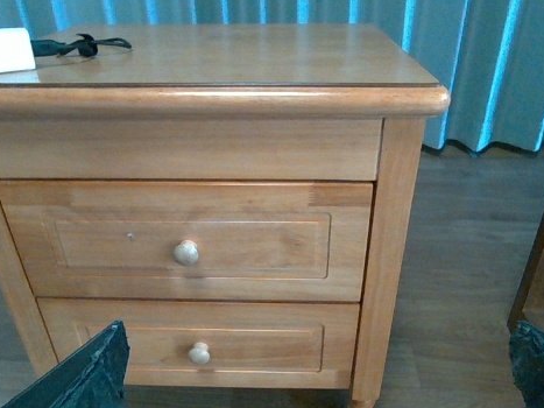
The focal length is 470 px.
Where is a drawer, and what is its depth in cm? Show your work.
Position in the image: (262, 345)
Endpoints: (53, 341), (353, 346)
Span in the image = √((353 - 53)² + (346 - 341)²) = 300 px
True span ≈ 36.3 cm
Depth = focal length × true span / span in the image = 470 × 36.3 / 300 = 56.9 cm
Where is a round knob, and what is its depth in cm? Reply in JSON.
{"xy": [199, 351], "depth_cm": 54.0}
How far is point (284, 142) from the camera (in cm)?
41.7
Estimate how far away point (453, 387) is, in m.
0.72
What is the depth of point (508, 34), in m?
1.31
